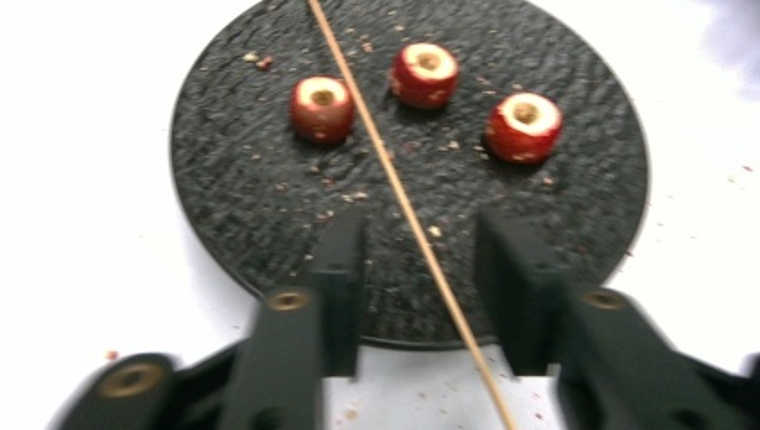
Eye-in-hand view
**Imagine showing someone this image flipped left-to-right; which object would they see farther right, the small red cored fruit at (319, 97) or the thin wooden skewer at (465, 332)?**
the small red cored fruit

**If a robot mixed up left and right and fetched what it thought was the left one of the small red cored fruit at (319, 97) and the thin wooden skewer at (465, 332) in this image, which would it bring, the thin wooden skewer at (465, 332) or the small red cored fruit at (319, 97)?**
the thin wooden skewer

